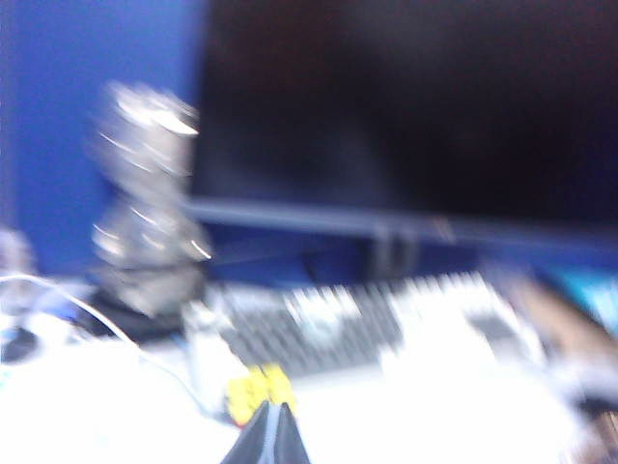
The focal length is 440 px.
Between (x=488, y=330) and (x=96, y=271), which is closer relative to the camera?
(x=96, y=271)

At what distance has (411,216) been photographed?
50.8cm

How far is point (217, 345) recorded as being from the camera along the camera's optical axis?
1.524ft

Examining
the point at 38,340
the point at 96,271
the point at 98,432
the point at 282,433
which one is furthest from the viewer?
the point at 96,271

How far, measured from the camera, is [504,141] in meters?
0.497

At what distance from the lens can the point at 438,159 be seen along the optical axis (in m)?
0.487

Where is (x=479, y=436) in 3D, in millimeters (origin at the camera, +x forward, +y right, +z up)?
(447, 165, -206)

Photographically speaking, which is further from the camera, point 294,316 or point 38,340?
point 294,316

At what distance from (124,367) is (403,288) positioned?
36.3 centimetres

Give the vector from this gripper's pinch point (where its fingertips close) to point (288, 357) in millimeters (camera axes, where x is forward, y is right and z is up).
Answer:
(371, -22, -94)

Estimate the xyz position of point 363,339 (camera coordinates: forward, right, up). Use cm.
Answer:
(51.0, 5.4, -12.4)

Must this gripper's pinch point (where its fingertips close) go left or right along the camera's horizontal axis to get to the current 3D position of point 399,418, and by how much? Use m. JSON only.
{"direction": "right", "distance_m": 0.094}

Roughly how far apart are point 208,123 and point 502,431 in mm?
432

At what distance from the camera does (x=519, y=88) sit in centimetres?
47.4

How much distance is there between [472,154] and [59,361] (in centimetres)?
49.3

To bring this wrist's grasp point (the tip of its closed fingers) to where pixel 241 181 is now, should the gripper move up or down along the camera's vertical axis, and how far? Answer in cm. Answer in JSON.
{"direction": "up", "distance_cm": 9.1}

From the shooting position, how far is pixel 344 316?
1.766 ft

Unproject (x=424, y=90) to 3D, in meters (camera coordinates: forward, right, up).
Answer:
(0.450, 0.110, 0.146)

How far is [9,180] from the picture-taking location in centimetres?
51.6

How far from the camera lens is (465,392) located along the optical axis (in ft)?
1.670

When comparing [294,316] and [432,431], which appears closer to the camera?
[432,431]

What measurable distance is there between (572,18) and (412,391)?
433 millimetres

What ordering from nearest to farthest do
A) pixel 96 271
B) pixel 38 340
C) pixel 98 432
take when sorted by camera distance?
1. pixel 98 432
2. pixel 38 340
3. pixel 96 271

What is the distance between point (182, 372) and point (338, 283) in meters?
0.285

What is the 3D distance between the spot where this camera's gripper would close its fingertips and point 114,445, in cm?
34.8

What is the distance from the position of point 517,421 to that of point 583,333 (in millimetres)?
248

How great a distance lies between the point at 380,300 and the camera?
58.1 centimetres
